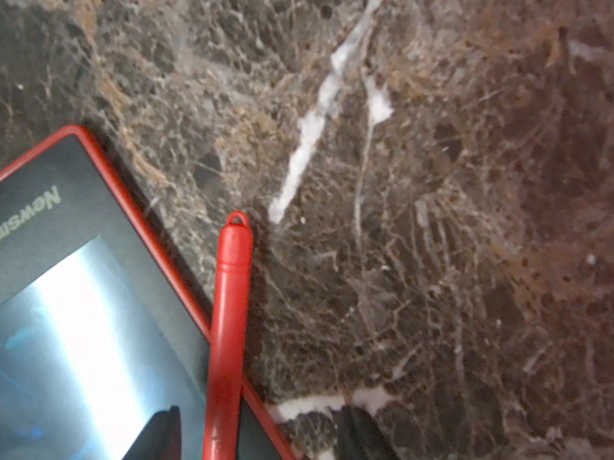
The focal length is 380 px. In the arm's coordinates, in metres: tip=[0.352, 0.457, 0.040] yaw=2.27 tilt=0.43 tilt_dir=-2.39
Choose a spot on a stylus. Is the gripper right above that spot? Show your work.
Stylus: at (226, 335)
Spot straight below the gripper: (257, 395)
Gap right in the image ≈ -0.009 m
Gap up in the image ≈ 0.019 m
Image right, in the arm's axes = (cos(yaw), sin(yaw)) = (cos(2.27), sin(2.27)) = (-0.644, 0.765)
Image up, in the arm's axes = (-sin(yaw), cos(yaw)) = (-0.765, -0.644)
Move = gap right × image right + gap up × image up = -0.009 × (-0.644, 0.765) + 0.019 × (-0.765, -0.644) = (-0.009, -0.019) m
Goal = tip + move = (0.352, 0.457) + (-0.009, -0.019) = (0.343, 0.438) m
Distance to move = √((-0.009)² + (-0.019)²) = 0.021 m
Lined up (within 0.02 m)? 0.021 ≥ 0.02, so no
